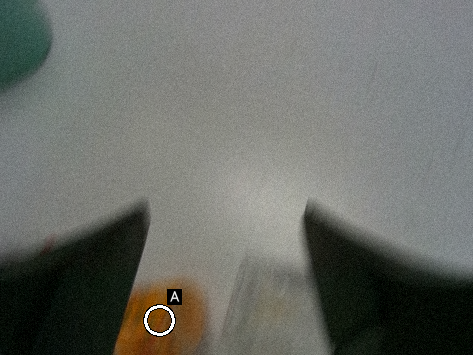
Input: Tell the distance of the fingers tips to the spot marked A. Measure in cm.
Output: Around 15.7 centimetres, I'd say.
